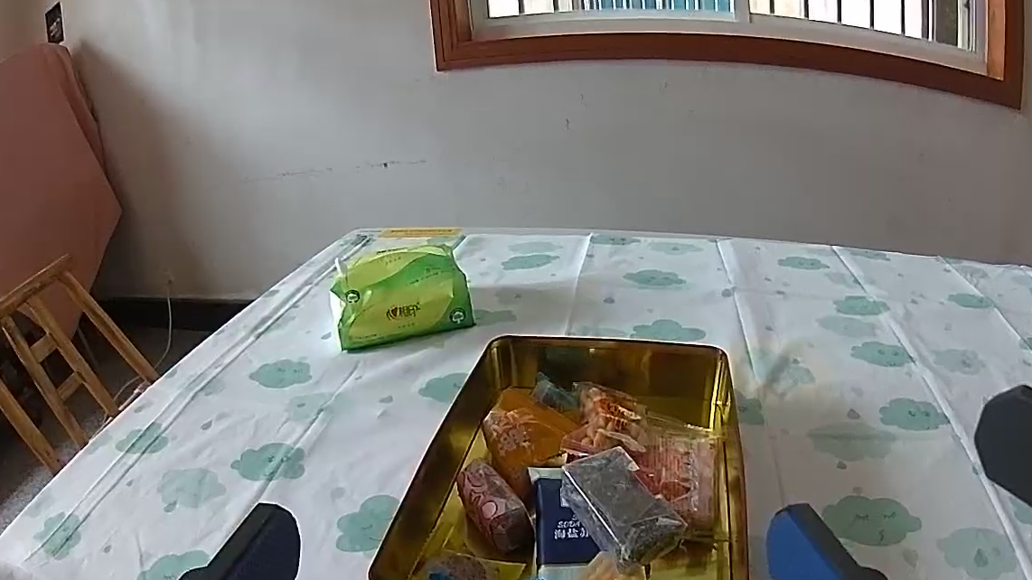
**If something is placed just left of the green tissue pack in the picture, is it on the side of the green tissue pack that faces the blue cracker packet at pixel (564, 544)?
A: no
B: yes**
A: no

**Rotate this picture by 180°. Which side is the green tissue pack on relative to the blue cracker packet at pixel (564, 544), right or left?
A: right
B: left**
A: right

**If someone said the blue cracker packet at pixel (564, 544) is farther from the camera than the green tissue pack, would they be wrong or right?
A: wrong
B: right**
A: wrong

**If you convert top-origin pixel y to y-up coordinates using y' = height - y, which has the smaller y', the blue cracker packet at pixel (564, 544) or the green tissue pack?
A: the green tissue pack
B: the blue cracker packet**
B: the blue cracker packet

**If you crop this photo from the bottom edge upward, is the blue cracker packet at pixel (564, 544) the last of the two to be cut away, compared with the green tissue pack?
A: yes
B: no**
B: no

